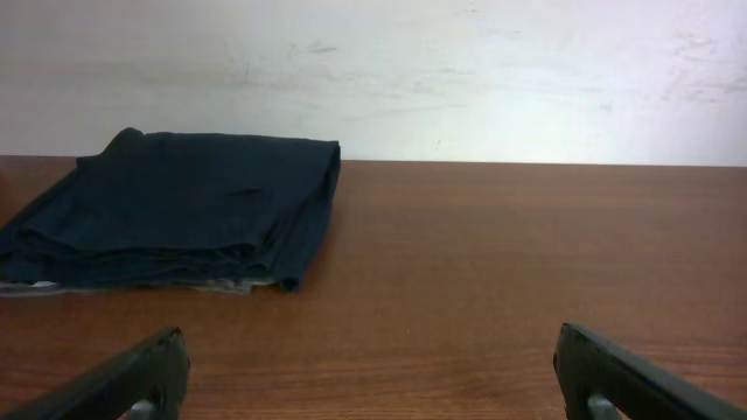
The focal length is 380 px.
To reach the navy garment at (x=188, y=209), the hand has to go left.
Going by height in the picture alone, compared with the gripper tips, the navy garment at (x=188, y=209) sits higher.
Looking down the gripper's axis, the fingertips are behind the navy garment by 10.9in.
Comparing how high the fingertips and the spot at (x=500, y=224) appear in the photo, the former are lower.
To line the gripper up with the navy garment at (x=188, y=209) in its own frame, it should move 7.5in left and 3.8in down.
